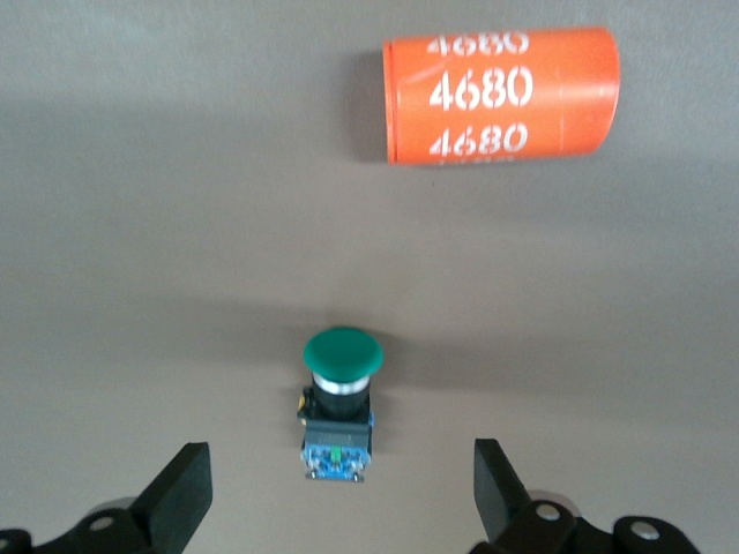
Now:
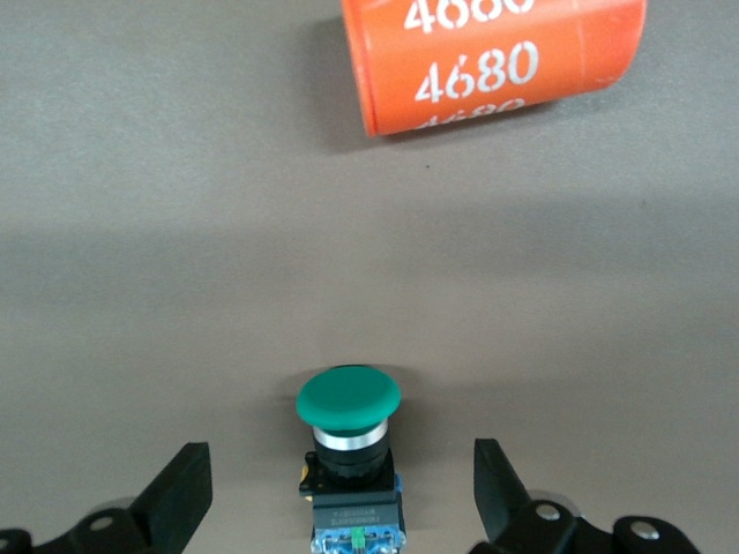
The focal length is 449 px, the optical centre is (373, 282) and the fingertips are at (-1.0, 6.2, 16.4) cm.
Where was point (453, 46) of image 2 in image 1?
[464, 120]
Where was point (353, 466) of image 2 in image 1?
[340, 405]
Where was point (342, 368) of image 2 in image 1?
[340, 330]
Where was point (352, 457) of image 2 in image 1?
[340, 399]
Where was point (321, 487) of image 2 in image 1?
[313, 415]
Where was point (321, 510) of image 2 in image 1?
[311, 431]
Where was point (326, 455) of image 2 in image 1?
[320, 393]
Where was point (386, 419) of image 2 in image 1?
[369, 375]
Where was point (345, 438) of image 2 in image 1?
[337, 384]
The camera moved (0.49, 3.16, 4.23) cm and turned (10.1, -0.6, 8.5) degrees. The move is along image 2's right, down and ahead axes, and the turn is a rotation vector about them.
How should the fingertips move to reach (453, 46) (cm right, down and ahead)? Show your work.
In image 1: (464, 120)
Lens distortion: small
Corrected for the turn = (464, 120) rotated by (-10.1, 0.6, -8.5) degrees = (446, 193)
Shift in y = 193 - 46 = 147 px
Pixels from centre = 193 - 282 = -89 px
Depth = (focal length * move down - pixels from centre * move ahead) / shift = (449 * 3.16 - (-89) * 4.23) / 147 = (1418.84 - (-376.47)) / 147 = 1795.31 / 147 = 12.2 cm
Right of the camera = (x - centre x) * depth / focal length = (453 - 373) * 12.2 / 449 = 2.2 cm
Down from the camera = (y - centre y) * depth / focal length = (46 - 282) * 12.2 / 449 = -6.4 cm
From the fingertips = (right, down, depth) - fingertips = (2.2, -6.4, 12.2) - (-1.0, 6.2, 16.4) = (3.2, -12.6, -4.2) cm
If I closed now, would that point be between the fingertips? no
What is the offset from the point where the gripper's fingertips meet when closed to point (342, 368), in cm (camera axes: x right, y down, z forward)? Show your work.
In image 1: (340, 330)
Lens distortion: small
Corrected for the turn = (340, 330) rotated by (-10.1, 0.6, -8.5) degrees = (357, 416)
Shift in y = 416 - 368 = 48 px
Pixels from centre = 416 - 282 = 134 px
Depth = (focal length * move down - pixels from centre * move ahead) / shift = (449 * 3.16 - 134 * 4.23) / 48 = (1418.84 - 566.82) / 48 = 852.02 / 48 = 17.8 cm
Right of the camera = (x - centre x) * depth / focal length = (342 - 373) * 17.8 / 449 = -1.2 cm
Down from the camera = (y - centre y) * depth / focal length = (368 - 282) * 17.8 / 449 = 3.4 cm
From the fingertips = (right, down, depth) - fingertips = (-1.2, 3.4, 17.8) - (-1.0, 6.2, 16.4) = (-0.2, -2.8, 1.4) cm
If I closed now, would that point be between the fingertips? no
